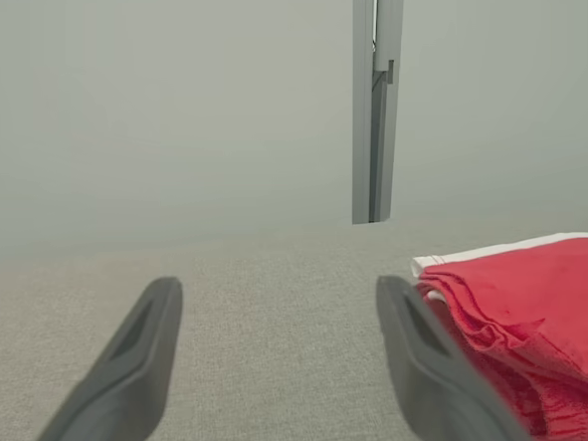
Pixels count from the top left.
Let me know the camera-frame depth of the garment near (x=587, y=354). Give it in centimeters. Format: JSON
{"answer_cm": 21.5}
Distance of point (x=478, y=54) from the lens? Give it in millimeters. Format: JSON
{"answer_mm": 742}
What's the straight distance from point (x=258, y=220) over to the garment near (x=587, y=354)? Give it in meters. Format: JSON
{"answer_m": 0.597}
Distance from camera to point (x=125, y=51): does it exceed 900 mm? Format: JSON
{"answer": false}
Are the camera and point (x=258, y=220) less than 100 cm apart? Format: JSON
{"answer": true}
